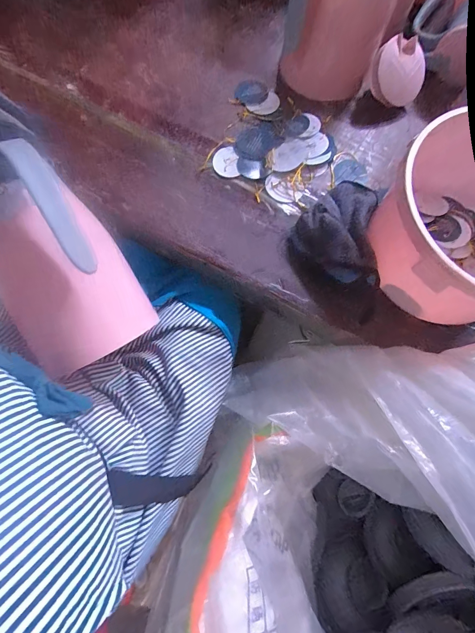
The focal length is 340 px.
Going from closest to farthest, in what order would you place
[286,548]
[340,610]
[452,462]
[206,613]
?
[452,462] → [206,613] → [286,548] → [340,610]

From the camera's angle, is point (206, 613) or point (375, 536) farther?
point (375, 536)

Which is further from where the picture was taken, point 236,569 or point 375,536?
point 375,536

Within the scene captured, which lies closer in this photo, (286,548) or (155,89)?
(286,548)

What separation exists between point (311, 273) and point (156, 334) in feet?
0.727

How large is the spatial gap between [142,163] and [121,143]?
0.045 meters

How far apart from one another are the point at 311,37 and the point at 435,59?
0.210 m

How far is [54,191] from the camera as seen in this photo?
306mm

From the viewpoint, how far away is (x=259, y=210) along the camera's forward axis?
1.547 feet

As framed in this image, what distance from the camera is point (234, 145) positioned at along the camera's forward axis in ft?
1.641

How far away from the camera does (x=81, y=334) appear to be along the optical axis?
34.7 cm

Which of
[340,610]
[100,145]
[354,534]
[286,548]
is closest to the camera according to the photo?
[286,548]

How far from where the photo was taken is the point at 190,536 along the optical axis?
0.400m

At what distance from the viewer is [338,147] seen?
1.652ft

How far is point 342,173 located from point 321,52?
177 mm

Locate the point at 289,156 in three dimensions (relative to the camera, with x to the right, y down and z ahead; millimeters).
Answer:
(73, -226, 483)

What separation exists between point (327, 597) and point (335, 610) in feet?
0.072

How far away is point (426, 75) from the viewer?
0.520 m

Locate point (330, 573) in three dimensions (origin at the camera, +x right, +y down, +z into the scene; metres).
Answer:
(0.163, 0.451, 0.604)

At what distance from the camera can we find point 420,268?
336 mm

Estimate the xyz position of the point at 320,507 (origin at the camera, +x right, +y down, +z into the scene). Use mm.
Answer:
(157, 362, 652)

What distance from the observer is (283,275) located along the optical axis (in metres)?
0.445

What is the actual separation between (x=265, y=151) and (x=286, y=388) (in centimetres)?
33.4
